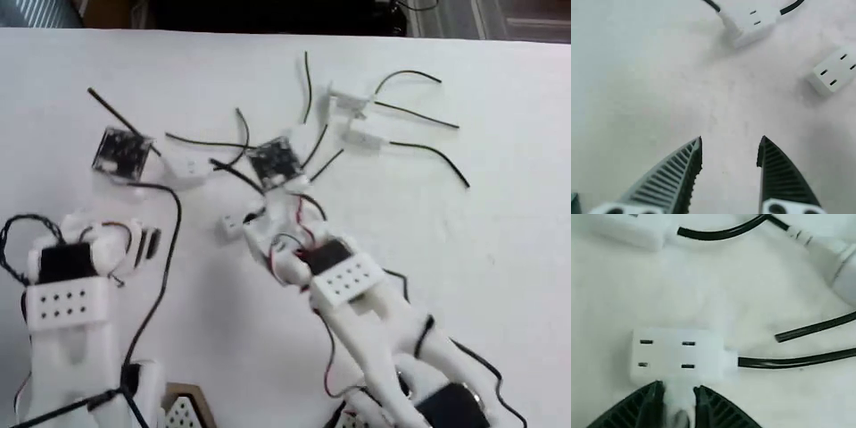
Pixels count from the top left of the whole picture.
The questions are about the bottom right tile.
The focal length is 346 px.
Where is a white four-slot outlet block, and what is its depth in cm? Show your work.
Position in the image: (678, 353)
Opposite edges: (630, 356), (737, 356)
Span in the image = 737 - 630 = 107 px
True span: about 5.8 cm
Depth = focal length * true span / span in the image = 346 * 5.8 / 107 = 18.8 cm
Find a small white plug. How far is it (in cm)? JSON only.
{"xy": [675, 409], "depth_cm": 12.9}
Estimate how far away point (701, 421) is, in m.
0.121
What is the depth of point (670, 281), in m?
0.210
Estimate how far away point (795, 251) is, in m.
0.214
